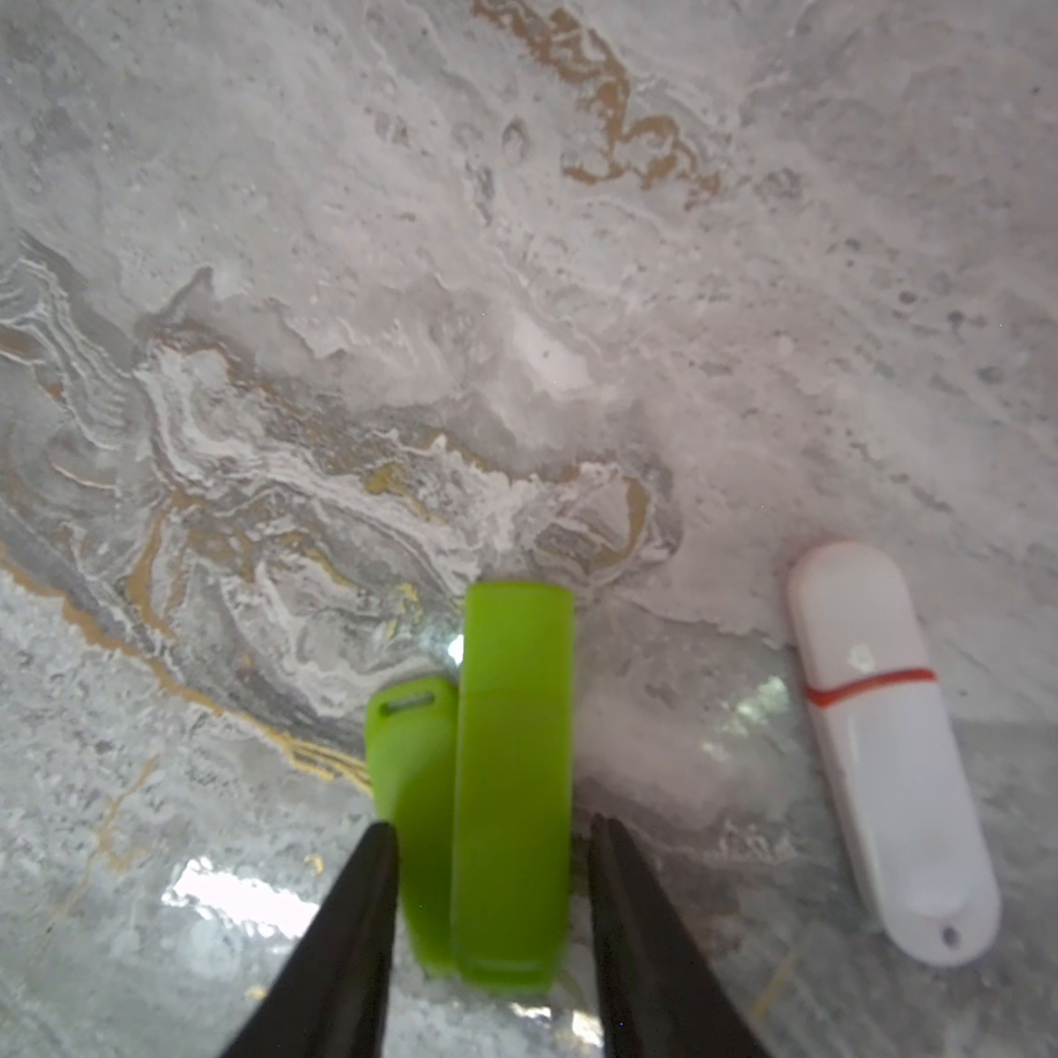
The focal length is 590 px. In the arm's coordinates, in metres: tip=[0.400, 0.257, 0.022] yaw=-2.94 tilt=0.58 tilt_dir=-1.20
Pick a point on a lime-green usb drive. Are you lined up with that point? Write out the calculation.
Lime-green usb drive: pixel (512, 787)
Going straight down, the gripper lands at: (492, 858)
Gap right in the picture ≈ 0.003 m
Gap up in the picture ≈ 0.012 m
Picture right, in the arm's axes = (cos(yaw), sin(yaw)) = (cos(-2.94), sin(-2.94)) = (-0.980, -0.200)
Picture up, in the arm's axes = (-sin(yaw), cos(yaw)) = (0.200, -0.980)
Move = gap right × picture right + gap up × picture up = 0.003 × (-0.980, -0.200) + 0.012 × (0.200, -0.980) = (-0.001, -0.012) m
Target = tip + move = (0.400, 0.257) + (-0.001, -0.012) = (0.399, 0.245) m
Distance to move = √((-0.001)² + (-0.012)²) = 0.012 m
Lined up (within 0.02 m)? 0.012 < 0.02, so yes
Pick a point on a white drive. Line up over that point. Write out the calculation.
White drive: pixel (890, 741)
Going straight down, the gripper lands at: (492, 858)
Gap right in the picture ≈ 0.059 m
Gap up in the picture ≈ 0.019 m
Picture right, in the arm's axes = (cos(yaw), sin(yaw)) = (cos(-2.94), sin(-2.94)) = (-0.980, -0.200)
Picture up, in the arm's axes = (-sin(yaw), cos(yaw)) = (0.200, -0.980)
Move = gap right × picture right + gap up × picture up = 0.059 × (-0.980, -0.200) + 0.019 × (0.200, -0.980) = (-0.054, -0.030) m
Target = tip + move = (0.400, 0.257) + (-0.054, -0.030) = (0.346, 0.227) m
Distance to move = √((-0.054)² + (-0.030)²) = 0.062 m
Lined up already (within 0.02 m)? 0.062 ≥ 0.02, so no
